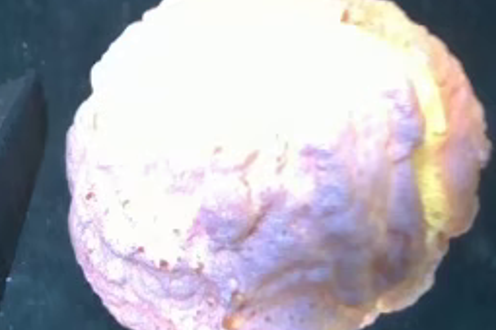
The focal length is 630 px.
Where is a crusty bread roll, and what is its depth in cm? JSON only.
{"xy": [281, 146], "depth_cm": 8.7}
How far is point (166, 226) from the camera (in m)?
0.090
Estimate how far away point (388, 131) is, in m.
0.092
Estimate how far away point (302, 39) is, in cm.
9.5
